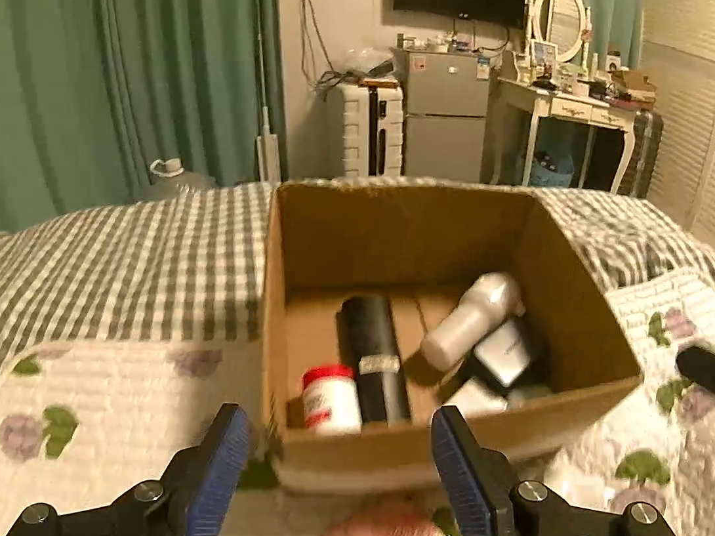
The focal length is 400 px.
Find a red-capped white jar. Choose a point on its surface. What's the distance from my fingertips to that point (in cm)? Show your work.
Where the fingertips would meet: pixel (337, 415), depth ≈ 13.1 cm
Red-capped white jar: pixel (330, 400), depth ≈ 25.2 cm
Ahead = object depth - fingertip depth = 25.2 - 13.1 = 12.1 cm
Right of the fingertips ≈ -0.4 cm
Down from the fingertips ≈ 2.3 cm
Straight-line distance = √(ahead² + right² + down²) = √(12.1² + (-0.4)² + 2.3²) = 12.3 cm
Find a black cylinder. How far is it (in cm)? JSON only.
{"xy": [374, 361], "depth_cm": 29.4}
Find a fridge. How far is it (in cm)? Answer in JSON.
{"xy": [445, 111], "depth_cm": 162.1}
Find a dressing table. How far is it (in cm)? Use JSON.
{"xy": [570, 111], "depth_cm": 154.4}
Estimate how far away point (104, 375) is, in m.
0.279
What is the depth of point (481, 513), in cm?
7.2
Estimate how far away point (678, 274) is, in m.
0.343
